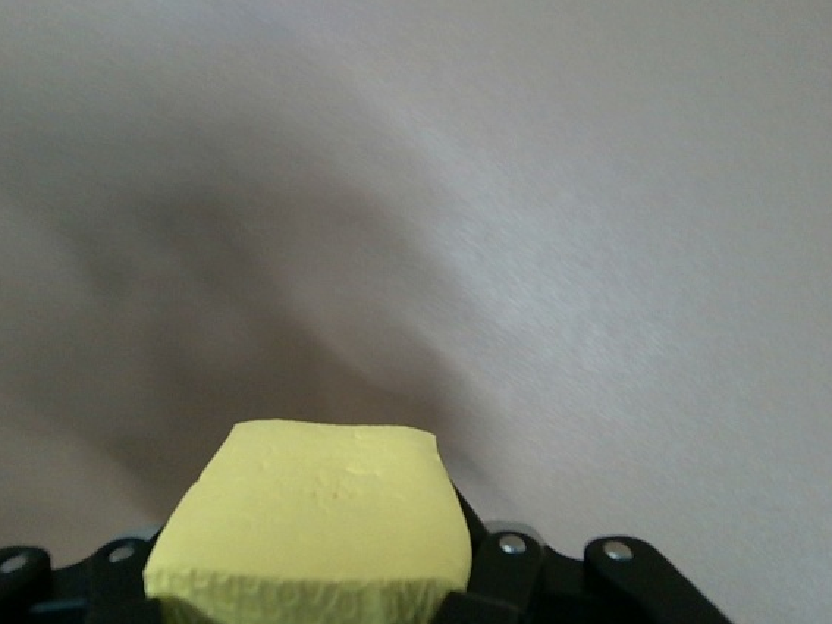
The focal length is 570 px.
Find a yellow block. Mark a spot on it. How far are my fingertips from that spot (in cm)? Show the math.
Where the fingertips would meet: pixel (332, 485), depth ≈ 16.4 cm
Yellow block: pixel (313, 524), depth ≈ 10.3 cm
Forward = object depth - fingertip depth = 10.3 - 16.4 = -6.1 cm
Right of the fingertips ≈ 0.0 cm
Down from the fingertips ≈ -1.5 cm
Straight-line distance = √(forward² + right² + down²) = √((-6.1)² + 0.0² + (-1.5)²) = 6.3 cm
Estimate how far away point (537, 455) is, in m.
0.18
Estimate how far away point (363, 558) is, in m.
0.10
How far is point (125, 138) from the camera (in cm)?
16.9
